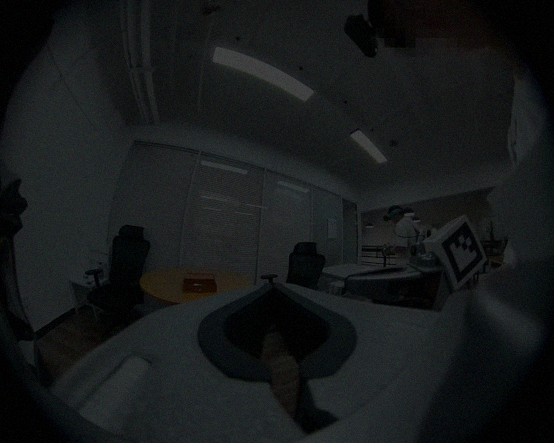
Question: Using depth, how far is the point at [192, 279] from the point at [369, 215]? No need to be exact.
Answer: approx 504 centimetres

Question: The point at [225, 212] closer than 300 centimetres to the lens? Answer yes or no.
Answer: yes

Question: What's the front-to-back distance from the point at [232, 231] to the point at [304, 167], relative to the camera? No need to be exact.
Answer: By about 90 centimetres.

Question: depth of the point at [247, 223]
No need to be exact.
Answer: Depth: 200 centimetres.

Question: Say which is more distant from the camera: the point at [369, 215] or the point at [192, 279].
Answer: The more distant is the point at [369, 215].

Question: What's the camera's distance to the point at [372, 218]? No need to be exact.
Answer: I'd say 395 centimetres.

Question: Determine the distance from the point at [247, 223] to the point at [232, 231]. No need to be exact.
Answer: Around 27 centimetres, point to point.

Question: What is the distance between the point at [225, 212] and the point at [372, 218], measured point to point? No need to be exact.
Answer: 461 centimetres

